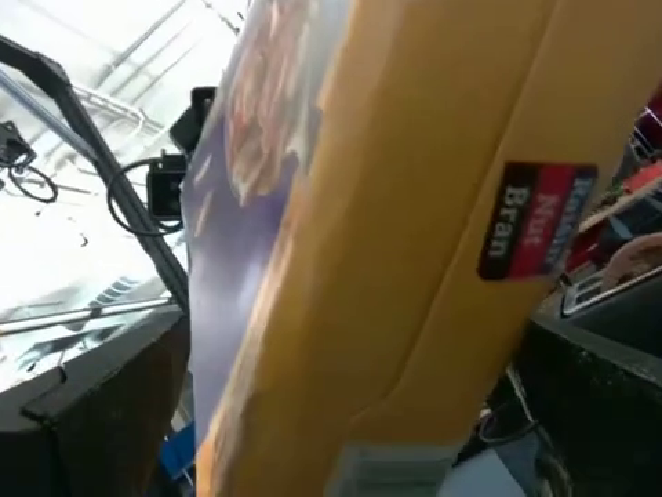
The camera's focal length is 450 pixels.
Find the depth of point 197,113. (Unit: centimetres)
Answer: 35.8 centimetres
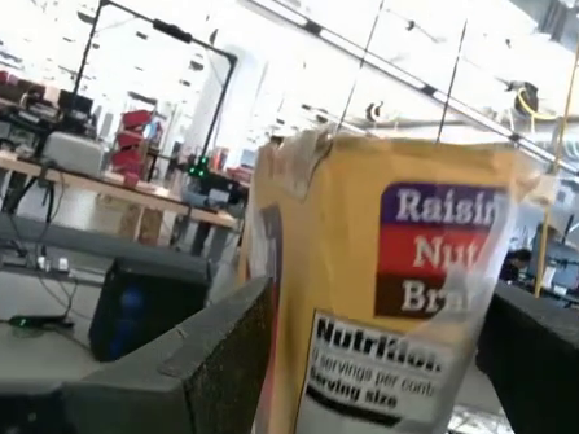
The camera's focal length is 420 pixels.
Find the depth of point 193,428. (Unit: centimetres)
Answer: 6.4 centimetres
